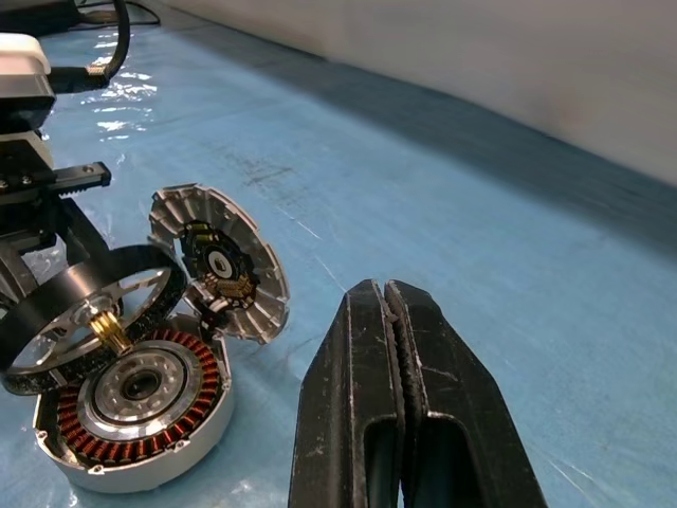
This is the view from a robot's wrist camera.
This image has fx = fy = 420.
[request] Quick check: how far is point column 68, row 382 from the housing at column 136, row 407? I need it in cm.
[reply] 3.6 centimetres
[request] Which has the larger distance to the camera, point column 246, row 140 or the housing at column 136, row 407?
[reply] Point column 246, row 140, it's more distant.
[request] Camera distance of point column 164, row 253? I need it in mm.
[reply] I'd say 200 millimetres.
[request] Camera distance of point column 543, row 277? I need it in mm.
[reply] Depth: 354 millimetres.
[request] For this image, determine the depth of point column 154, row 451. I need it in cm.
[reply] Its depth is about 19.4 centimetres.
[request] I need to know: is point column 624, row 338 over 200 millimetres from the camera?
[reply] yep
